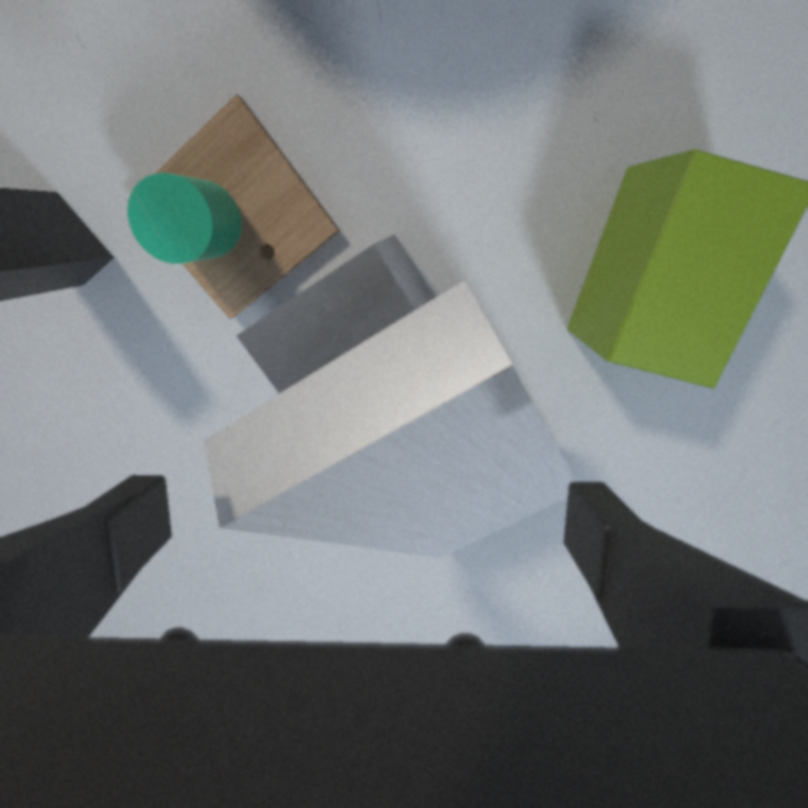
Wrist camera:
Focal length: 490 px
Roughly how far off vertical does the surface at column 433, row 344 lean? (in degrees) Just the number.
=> 45
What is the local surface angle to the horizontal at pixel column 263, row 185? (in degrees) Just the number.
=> 0
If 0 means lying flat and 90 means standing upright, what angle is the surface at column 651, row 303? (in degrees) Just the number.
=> 0
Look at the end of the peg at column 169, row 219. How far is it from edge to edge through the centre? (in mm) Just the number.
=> 35
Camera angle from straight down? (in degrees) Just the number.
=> 21
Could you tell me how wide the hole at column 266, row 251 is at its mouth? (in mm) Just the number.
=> 8
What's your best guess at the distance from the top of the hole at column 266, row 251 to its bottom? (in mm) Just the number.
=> 6
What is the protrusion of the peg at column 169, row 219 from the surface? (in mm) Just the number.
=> 34
